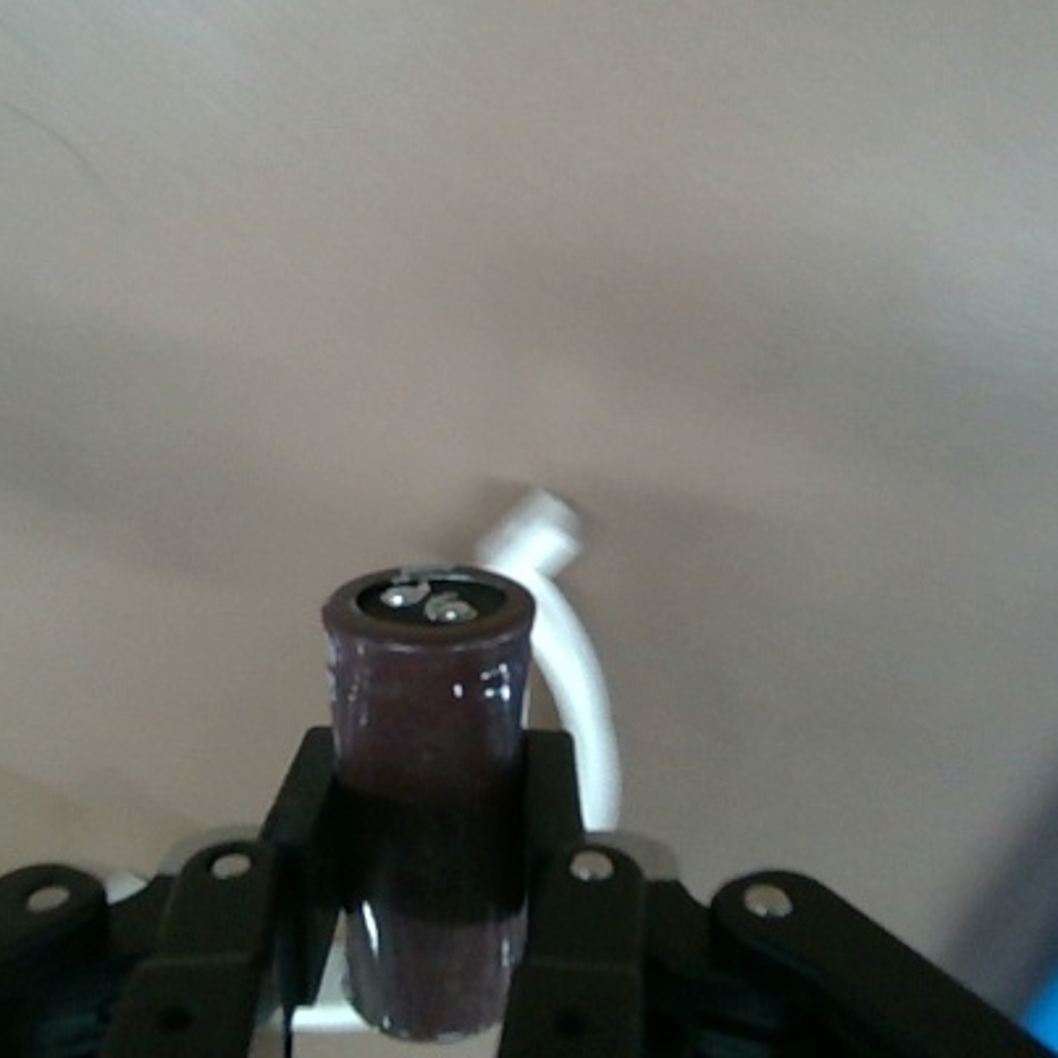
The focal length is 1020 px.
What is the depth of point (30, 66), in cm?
24.2
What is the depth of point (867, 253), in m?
0.256
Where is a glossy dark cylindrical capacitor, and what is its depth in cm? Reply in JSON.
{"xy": [429, 644], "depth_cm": 13.1}
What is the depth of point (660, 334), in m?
0.261
